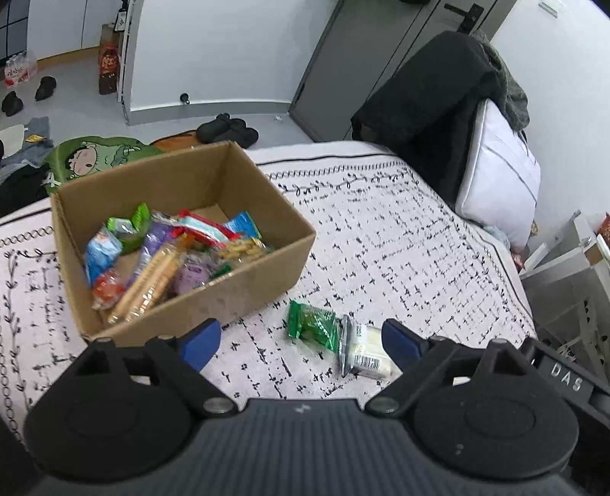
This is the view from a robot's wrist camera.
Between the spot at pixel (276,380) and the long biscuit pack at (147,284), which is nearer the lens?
The long biscuit pack at (147,284).
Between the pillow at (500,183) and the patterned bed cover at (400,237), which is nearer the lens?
The patterned bed cover.
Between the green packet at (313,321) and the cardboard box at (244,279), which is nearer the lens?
The cardboard box.
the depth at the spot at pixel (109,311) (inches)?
7.9 in.
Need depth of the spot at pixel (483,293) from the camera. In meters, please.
0.429 m.
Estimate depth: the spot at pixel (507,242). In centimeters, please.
51.3 cm.
